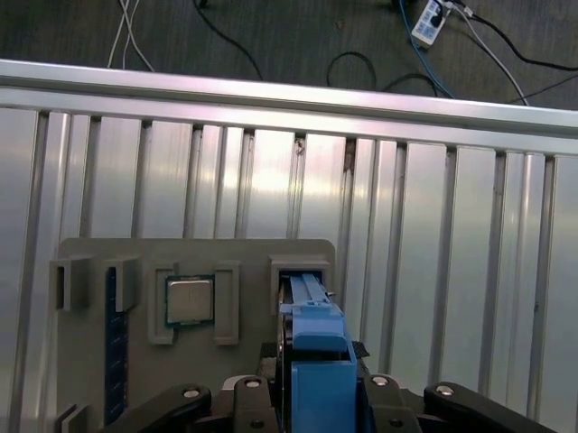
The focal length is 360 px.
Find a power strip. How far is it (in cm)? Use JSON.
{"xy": [426, 32], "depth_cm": 111.7}
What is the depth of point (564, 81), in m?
1.156
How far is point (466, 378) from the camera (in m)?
0.279
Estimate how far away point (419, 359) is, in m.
0.278
